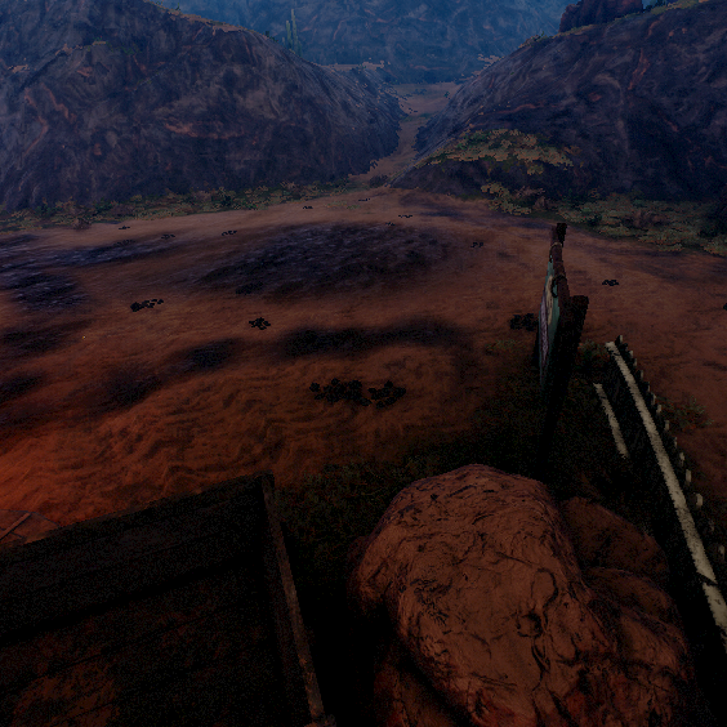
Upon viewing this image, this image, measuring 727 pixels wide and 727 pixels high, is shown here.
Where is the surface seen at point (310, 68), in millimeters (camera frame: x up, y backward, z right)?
(23719, -32593, -4324)

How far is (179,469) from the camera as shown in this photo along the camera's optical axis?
17.3 ft

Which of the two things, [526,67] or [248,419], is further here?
[526,67]

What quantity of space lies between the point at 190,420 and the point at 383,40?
59230 millimetres

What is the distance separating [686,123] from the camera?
770 inches

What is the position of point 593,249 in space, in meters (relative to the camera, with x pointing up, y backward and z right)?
(3.54, -12.81, 7.08)

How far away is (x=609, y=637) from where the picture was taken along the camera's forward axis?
2054 millimetres

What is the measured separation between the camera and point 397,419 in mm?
6062

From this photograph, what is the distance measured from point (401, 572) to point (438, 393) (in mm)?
4428

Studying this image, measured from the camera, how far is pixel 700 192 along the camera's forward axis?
1844cm

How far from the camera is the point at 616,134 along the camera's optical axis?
20158mm

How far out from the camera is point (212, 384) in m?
6.84

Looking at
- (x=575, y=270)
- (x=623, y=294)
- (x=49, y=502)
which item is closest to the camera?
(x=49, y=502)

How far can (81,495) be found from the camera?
5.06 m

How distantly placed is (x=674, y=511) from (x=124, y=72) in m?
35.9

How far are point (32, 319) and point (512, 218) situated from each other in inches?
650

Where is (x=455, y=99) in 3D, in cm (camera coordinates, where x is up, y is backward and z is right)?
(2025, -3139, 704)

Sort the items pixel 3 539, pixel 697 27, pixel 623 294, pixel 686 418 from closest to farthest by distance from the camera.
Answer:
pixel 3 539 → pixel 686 418 → pixel 623 294 → pixel 697 27

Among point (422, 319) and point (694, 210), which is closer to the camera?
point (422, 319)

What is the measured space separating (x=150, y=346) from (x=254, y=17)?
66.2 metres

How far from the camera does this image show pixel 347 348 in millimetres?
7924

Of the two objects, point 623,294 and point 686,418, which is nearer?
point 686,418

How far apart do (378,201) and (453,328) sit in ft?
49.1
